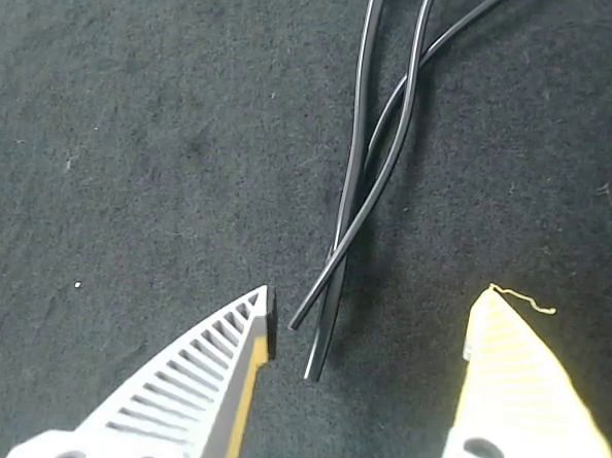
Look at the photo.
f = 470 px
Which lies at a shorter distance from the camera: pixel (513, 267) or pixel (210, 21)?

Pixel (513, 267).

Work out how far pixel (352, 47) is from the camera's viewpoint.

16.8 cm.

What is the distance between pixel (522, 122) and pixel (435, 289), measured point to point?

5.8 cm.

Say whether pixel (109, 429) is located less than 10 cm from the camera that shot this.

Yep.

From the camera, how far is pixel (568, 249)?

13.6 cm.

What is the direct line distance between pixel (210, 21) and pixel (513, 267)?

14.6 cm.

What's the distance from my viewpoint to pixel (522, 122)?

14.7 cm.

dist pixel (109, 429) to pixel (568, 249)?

12.5 cm.

